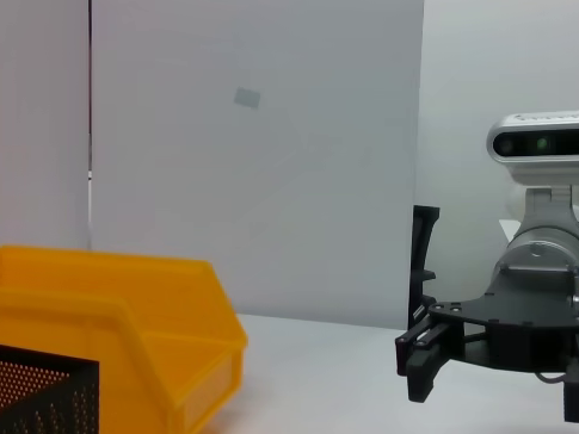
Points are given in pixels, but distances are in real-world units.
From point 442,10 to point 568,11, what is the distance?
16.02 inches

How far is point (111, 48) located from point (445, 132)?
5.989 feet

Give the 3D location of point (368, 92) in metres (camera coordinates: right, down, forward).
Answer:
(0.090, -0.143, 0.830)

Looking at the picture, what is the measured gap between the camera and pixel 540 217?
0.546 meters

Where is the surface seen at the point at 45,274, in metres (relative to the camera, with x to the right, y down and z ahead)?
(-0.197, 0.047, 0.596)

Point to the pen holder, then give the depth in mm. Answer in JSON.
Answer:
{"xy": [8, 419], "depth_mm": 304}

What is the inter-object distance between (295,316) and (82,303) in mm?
461

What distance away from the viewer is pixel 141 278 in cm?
57.5

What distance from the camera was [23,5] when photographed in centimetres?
75.2

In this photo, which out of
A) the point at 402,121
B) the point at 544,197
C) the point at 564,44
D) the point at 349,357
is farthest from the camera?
the point at 564,44

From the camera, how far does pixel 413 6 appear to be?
807mm

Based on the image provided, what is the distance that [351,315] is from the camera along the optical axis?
869mm

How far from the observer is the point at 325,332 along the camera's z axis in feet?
2.622

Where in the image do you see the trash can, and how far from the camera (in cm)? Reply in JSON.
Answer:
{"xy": [105, 334], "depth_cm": 44.7}

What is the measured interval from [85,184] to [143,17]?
21.4cm

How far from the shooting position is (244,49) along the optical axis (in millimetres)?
848

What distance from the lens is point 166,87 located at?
87.2 centimetres

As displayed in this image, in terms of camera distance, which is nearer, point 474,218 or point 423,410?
point 423,410

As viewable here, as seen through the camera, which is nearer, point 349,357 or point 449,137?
point 349,357
